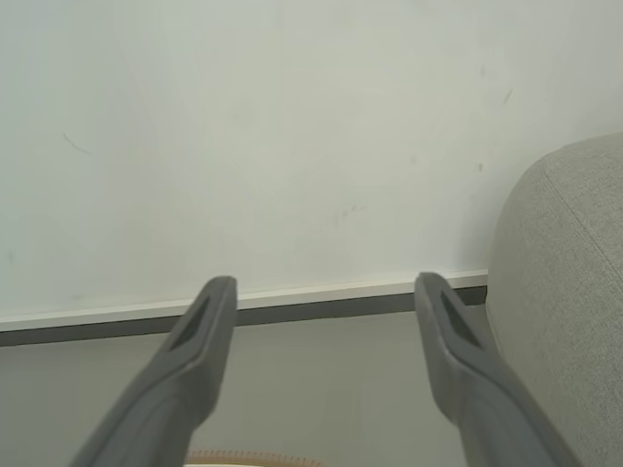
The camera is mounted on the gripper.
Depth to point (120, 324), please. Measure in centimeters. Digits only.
82.3

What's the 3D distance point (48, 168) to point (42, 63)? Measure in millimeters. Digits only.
146

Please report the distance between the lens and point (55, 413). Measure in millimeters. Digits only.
715

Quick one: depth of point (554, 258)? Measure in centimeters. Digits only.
38.1

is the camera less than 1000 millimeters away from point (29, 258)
yes

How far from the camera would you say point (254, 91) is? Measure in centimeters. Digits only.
58.6

